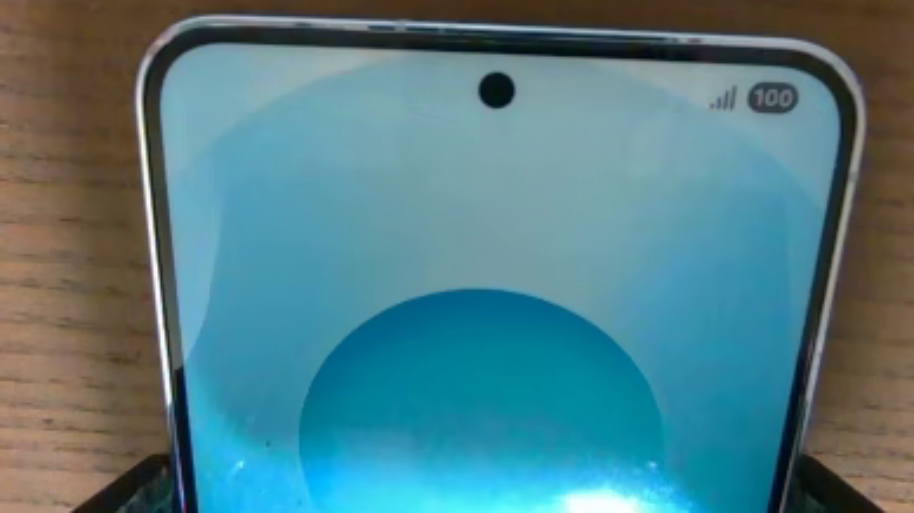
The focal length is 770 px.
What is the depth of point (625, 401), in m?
0.084
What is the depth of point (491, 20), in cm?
7.8
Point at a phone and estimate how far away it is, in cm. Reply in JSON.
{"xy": [495, 222], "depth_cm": 7.9}
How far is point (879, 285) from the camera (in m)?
0.087
